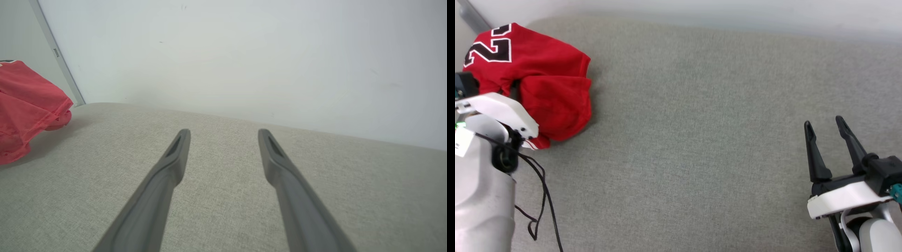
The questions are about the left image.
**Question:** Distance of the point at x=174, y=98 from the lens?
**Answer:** Around 65.2 cm

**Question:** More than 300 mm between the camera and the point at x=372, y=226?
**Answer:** No

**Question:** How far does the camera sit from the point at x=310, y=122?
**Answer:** Around 50.7 cm

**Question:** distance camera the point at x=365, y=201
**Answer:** Around 20.5 cm

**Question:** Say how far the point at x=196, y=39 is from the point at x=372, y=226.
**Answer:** Around 55.2 cm

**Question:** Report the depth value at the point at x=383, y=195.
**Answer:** Around 21.1 cm

